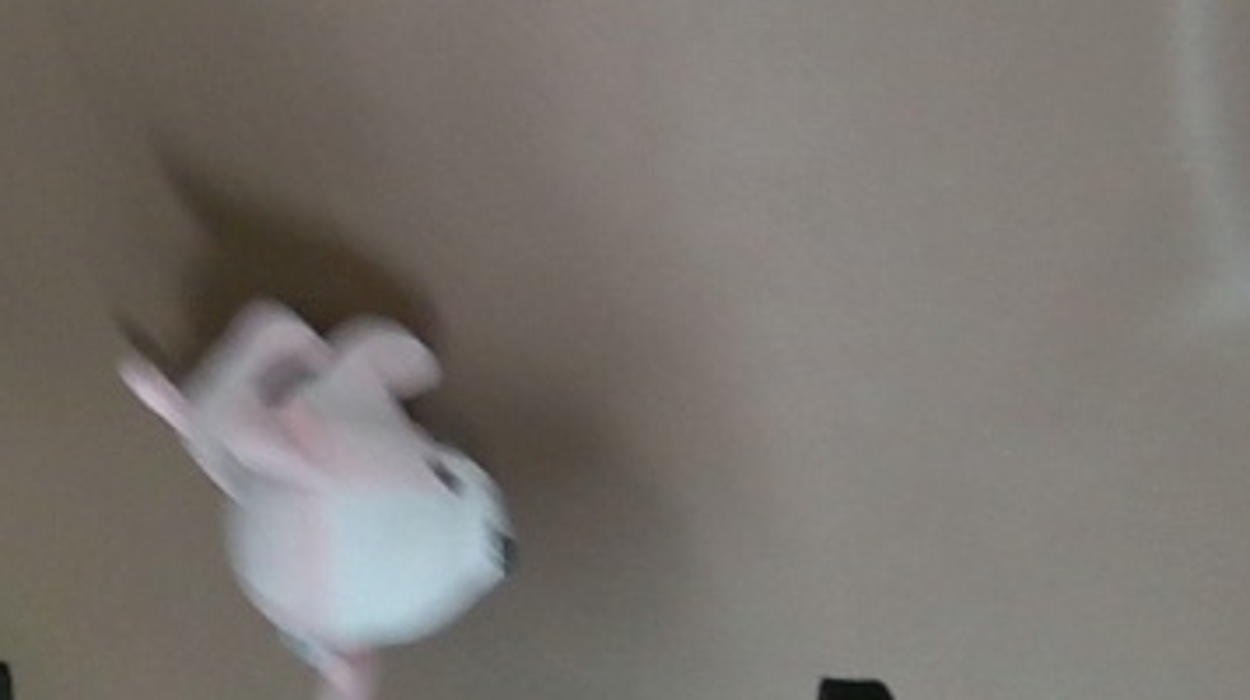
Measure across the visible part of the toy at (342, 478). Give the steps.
Actual span ≈ 19.4 cm
Edge pixels: (245, 308), (428, 630)
Apparent span = √((428 − 245)² + (630 − 308)²) = 370 px
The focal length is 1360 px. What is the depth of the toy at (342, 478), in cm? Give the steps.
Distance from the camera = focal length × actual span / apparent span = 1360 × 19.4 / 370 = 71.3 cm
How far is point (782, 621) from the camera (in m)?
0.783
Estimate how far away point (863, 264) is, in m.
0.658
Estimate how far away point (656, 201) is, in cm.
63.6
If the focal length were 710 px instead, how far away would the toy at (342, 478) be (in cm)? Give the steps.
Distance from the camera = focal length × actual span / apparent span = 710 × 19.4 / 370 = 37.2 cm
